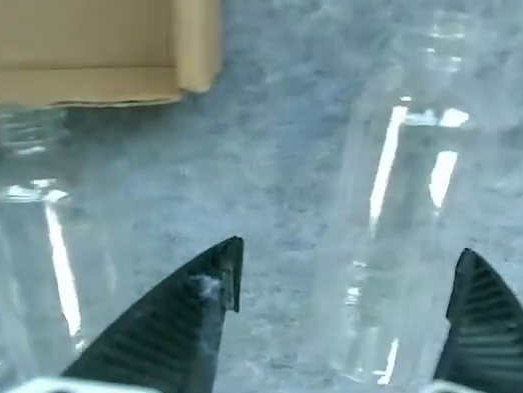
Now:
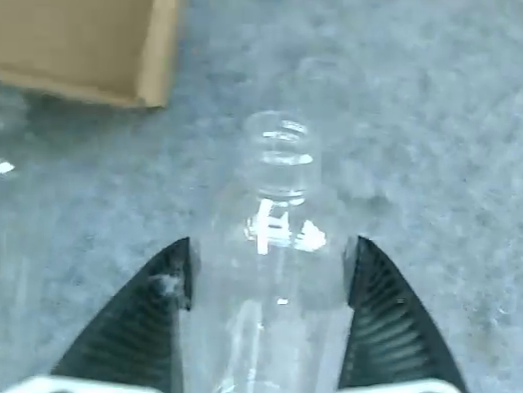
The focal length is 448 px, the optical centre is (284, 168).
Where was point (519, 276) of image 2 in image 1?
out of view
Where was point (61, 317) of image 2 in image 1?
hidden
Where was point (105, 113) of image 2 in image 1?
hidden
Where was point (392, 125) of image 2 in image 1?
out of view
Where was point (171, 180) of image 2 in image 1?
[248, 158]
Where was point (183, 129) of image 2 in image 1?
[248, 93]
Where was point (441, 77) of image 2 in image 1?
out of view
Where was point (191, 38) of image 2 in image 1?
out of view
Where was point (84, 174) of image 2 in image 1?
[149, 170]
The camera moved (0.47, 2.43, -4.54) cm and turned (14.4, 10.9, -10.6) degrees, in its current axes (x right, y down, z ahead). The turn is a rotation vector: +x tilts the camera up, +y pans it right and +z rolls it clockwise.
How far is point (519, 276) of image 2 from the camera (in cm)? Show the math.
Match in image 1: out of view, so can't triangulate
Estimated depth ~ 21.2 cm
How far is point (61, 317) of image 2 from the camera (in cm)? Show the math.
Match in image 1: hidden, so can't triangulate
Estimated depth ~ 19.0 cm
